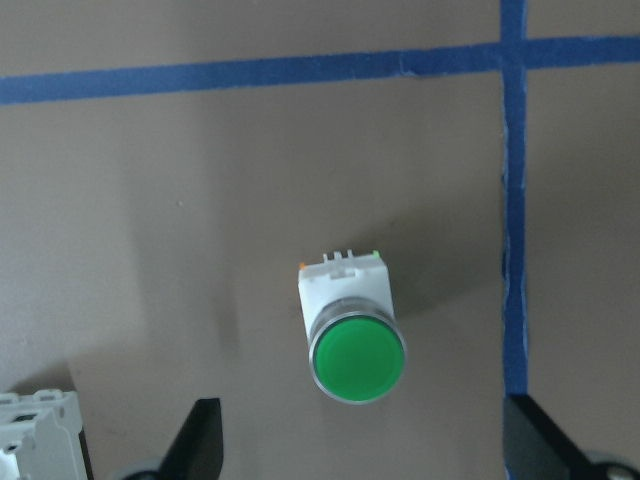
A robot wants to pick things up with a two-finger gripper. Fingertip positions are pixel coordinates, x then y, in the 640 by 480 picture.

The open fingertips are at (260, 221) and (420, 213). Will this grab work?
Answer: No

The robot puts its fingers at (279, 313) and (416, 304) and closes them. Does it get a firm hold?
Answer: Yes

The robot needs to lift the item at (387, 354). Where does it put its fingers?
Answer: [[271, 319], [424, 305]]

